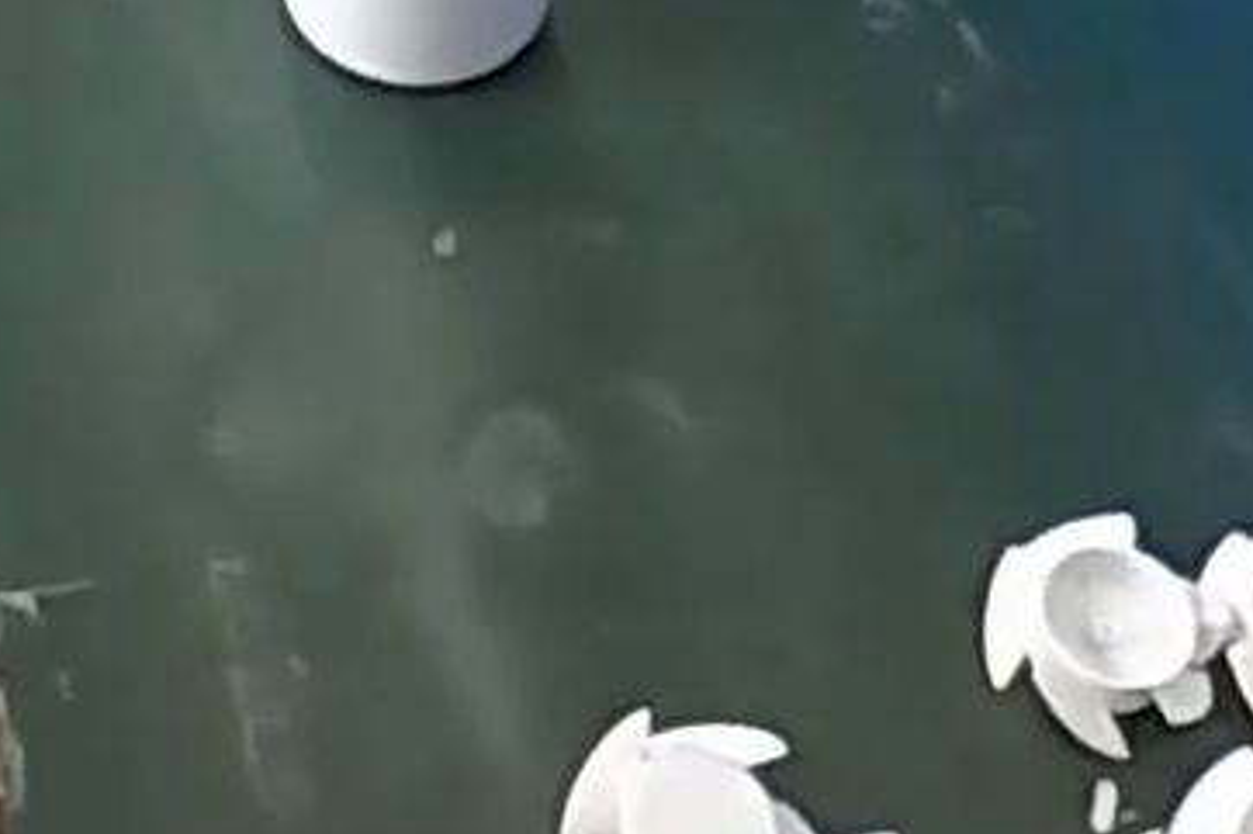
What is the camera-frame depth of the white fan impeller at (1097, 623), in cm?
39.3
